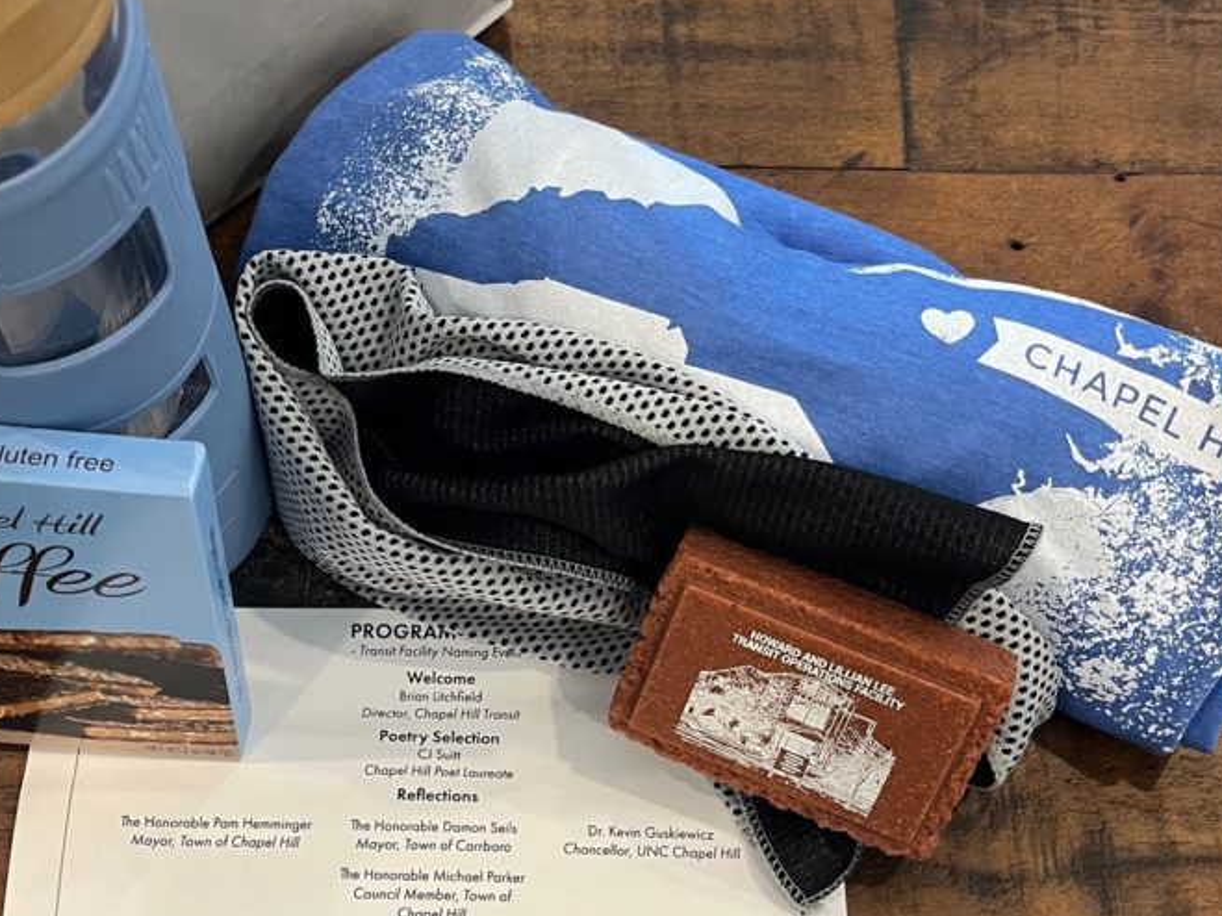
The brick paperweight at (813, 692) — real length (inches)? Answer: About 3.7 inches.
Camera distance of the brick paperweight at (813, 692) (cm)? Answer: The depth is 71.6 centimeters.
